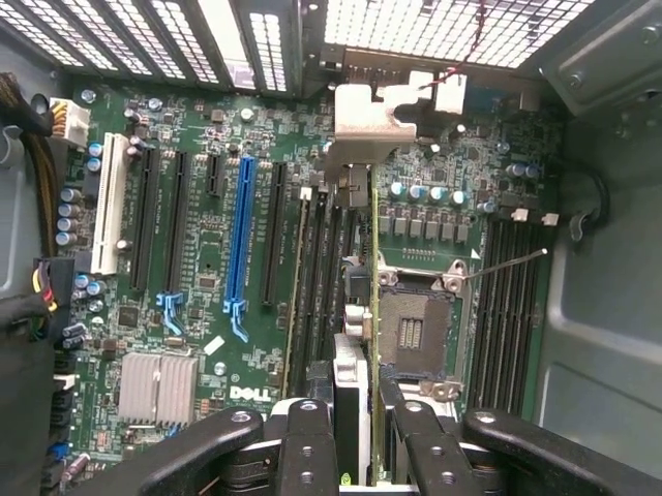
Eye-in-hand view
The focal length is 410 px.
The distance between the lens and the spot at (51,142) is 0.241m.
The processor socket at (413,329) is at a depth of 0.267m.
Along the camera's viewing axis, the motherboard at (207,268) is 0.261m out.
